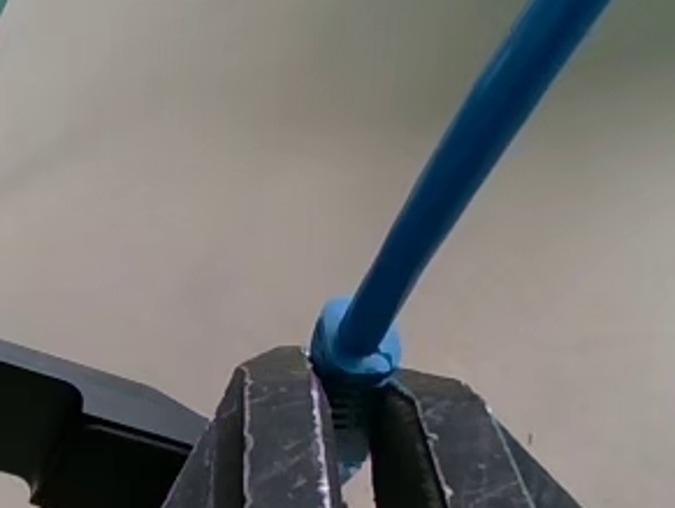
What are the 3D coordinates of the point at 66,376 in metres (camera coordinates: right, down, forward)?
(-0.035, 0.016, 0.116)

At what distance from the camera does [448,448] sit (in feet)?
0.25

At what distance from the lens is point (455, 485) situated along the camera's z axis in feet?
0.23

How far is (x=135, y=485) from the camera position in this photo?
0.404 ft

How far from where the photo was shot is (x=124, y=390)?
0.12 meters

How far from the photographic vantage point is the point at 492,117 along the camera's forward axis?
0.07m

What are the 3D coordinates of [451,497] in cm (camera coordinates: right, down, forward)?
(0.9, 1.9, 7.0)

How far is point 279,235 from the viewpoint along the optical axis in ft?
0.62

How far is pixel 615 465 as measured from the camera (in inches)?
5.68

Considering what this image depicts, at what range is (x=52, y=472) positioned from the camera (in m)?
0.12

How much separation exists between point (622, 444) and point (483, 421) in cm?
7.2

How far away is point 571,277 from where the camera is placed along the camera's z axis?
0.16 metres

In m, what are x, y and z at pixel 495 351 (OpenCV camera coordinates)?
(0.028, 0.017, 0.161)
